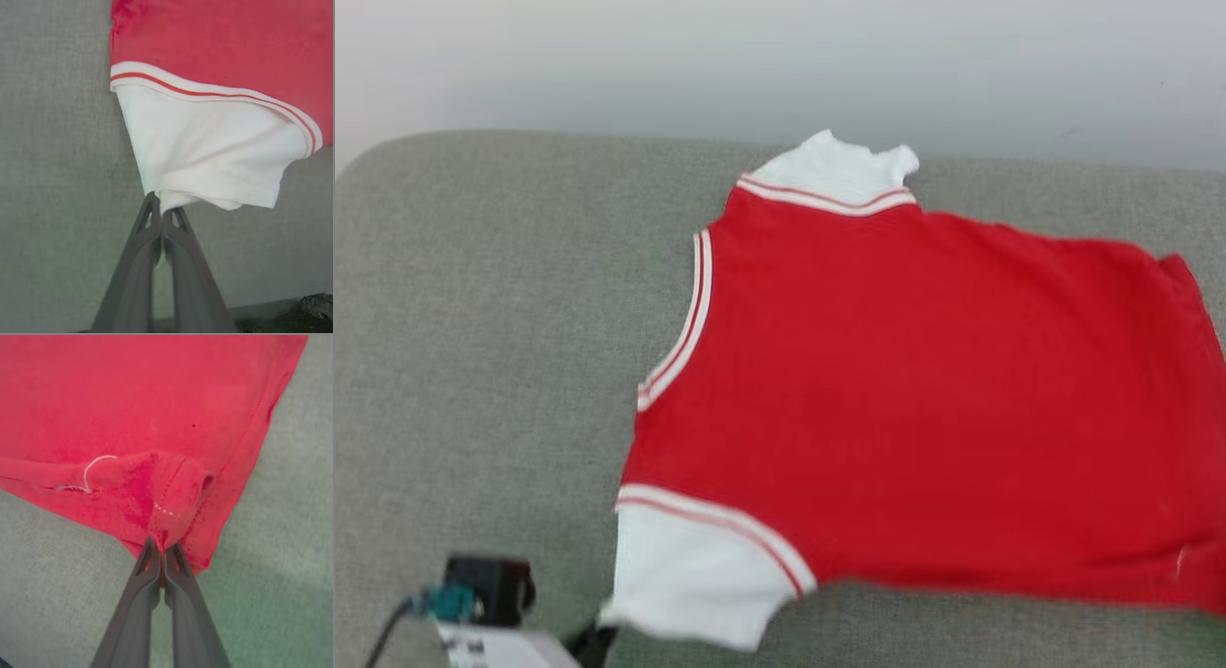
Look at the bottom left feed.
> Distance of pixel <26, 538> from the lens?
roughly 15 cm
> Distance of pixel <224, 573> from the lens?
roughly 12 cm
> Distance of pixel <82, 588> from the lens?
roughly 14 cm
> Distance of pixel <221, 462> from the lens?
roughly 12 cm
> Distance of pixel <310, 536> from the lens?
roughly 12 cm
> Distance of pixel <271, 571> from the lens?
roughly 12 cm
